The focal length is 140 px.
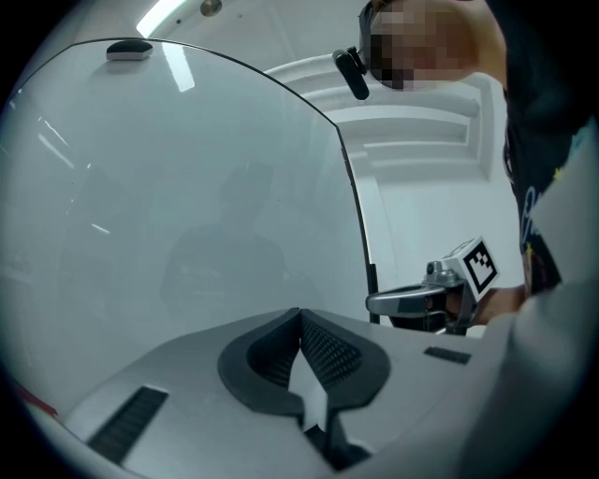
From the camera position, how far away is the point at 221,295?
13.6 cm

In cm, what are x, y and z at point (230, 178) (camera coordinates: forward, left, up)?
(17.2, 9.4, 8.3)

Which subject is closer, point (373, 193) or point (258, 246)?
point (258, 246)

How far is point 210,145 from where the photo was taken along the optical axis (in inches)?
6.26

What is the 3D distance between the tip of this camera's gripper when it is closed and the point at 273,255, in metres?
0.094

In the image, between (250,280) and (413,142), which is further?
(413,142)

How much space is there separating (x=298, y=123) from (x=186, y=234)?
37.7 centimetres

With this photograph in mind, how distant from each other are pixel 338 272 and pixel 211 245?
22.1cm

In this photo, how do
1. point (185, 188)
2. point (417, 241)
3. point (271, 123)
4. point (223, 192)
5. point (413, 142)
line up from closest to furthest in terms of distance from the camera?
point (185, 188), point (223, 192), point (271, 123), point (417, 241), point (413, 142)

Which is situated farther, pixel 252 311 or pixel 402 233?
pixel 402 233

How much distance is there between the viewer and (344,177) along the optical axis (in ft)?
1.292

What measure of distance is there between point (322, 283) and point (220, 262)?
0.533 feet

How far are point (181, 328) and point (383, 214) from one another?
77.3cm

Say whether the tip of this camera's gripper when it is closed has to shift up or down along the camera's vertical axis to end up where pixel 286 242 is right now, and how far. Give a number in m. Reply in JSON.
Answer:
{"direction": "up", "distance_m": 0.048}

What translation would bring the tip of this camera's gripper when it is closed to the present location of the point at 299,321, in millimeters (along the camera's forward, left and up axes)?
(-9, 9, -10)

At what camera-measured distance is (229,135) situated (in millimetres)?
182

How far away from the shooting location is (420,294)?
0.473ft

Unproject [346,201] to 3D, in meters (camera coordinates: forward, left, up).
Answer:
(0.358, -0.124, 0.100)

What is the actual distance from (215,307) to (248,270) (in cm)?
5.5

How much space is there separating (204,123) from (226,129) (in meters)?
0.036

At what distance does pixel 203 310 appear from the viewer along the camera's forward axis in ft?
0.394

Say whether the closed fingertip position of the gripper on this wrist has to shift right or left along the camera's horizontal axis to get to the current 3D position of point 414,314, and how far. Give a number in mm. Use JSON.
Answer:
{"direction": "right", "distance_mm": 142}

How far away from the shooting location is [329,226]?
0.282 m

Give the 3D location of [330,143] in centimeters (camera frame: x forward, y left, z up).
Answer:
(40.4, -10.0, 31.3)

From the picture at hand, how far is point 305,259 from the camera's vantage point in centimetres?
22.2

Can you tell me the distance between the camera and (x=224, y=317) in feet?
0.429

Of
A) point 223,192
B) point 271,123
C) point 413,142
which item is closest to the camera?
point 223,192
